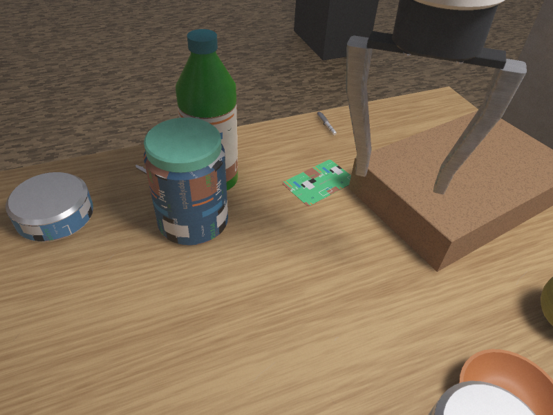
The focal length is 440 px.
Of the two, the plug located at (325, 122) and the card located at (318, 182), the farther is the plug.
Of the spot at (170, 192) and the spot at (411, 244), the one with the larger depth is the spot at (411, 244).
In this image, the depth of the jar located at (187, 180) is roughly 423 mm.
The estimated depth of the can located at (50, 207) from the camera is 481 mm.
